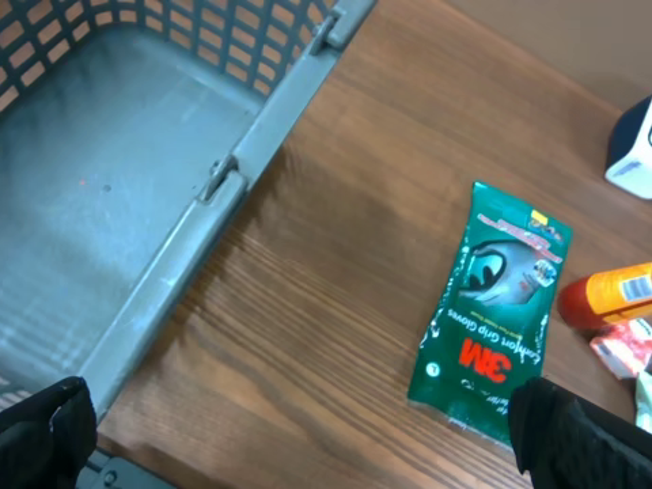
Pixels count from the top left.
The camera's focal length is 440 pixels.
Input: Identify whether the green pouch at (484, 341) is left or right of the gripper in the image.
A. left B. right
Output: B
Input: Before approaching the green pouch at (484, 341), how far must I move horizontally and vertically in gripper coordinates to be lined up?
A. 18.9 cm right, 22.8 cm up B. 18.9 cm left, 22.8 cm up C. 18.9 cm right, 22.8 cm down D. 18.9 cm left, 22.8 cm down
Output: C
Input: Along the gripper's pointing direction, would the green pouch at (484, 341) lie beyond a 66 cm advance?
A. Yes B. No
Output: B
